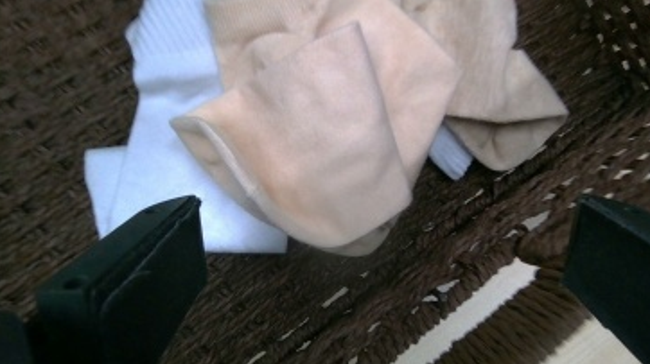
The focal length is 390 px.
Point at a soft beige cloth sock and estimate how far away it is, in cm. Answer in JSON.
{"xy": [289, 138], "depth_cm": 15.6}
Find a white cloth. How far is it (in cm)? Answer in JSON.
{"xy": [176, 74], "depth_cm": 17.6}
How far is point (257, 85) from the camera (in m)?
0.166
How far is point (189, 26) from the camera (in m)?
0.172
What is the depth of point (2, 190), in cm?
17.5
